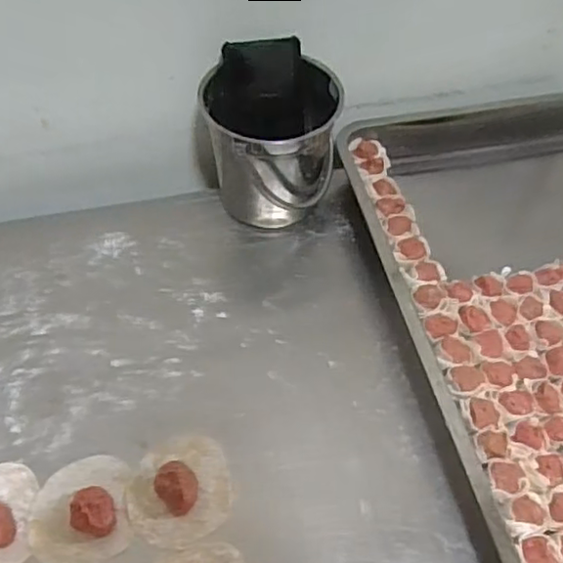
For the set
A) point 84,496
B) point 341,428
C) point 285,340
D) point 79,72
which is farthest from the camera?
point 79,72

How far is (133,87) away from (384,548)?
86.9 cm

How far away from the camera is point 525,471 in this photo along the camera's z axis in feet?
1.61

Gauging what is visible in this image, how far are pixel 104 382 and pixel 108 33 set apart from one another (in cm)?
71.4

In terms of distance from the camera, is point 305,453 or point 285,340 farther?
point 285,340

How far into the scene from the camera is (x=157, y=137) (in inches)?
42.83

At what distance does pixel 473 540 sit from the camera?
0.49m

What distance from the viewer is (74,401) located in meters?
0.55

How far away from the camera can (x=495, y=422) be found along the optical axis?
51.4cm

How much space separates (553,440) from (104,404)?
37.6 cm

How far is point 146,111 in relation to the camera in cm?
109.3

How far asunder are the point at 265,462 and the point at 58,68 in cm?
80.8

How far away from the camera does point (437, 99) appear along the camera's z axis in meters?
0.74

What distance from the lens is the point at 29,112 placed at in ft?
3.40

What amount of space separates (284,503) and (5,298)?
33.4 cm

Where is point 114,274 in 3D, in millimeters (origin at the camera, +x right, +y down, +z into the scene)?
(-167, -7, 635)

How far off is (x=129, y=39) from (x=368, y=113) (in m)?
0.53

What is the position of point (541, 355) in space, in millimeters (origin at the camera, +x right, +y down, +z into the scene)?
(228, 65, 555)

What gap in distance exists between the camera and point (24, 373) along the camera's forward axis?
568mm

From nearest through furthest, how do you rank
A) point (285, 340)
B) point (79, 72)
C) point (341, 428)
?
1. point (341, 428)
2. point (285, 340)
3. point (79, 72)

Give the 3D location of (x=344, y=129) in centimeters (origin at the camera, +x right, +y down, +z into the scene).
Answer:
(6.9, -16.6, 69.3)

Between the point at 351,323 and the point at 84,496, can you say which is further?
the point at 351,323

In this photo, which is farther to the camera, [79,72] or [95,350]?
[79,72]
